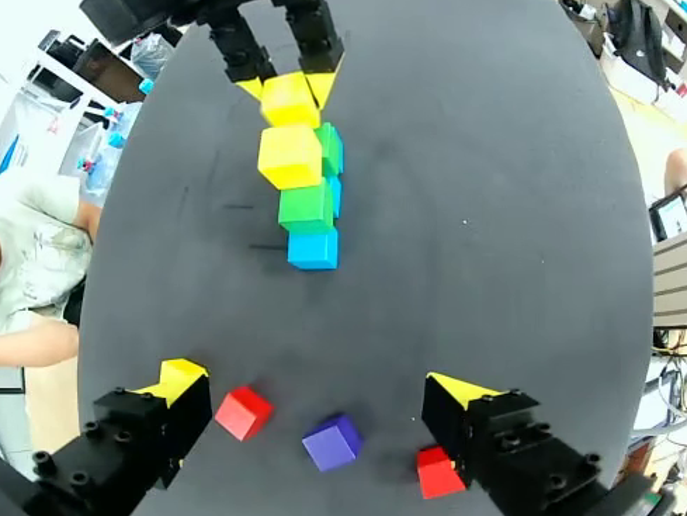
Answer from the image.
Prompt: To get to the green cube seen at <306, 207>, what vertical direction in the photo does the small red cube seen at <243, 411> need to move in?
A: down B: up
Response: B

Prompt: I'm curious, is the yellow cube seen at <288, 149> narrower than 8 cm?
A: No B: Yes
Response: B

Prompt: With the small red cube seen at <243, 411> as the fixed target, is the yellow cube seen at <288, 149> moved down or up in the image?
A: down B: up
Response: A

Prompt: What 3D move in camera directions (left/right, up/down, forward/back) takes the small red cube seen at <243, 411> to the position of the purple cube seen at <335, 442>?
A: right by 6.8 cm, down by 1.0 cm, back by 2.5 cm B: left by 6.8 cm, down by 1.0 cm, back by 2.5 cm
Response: A

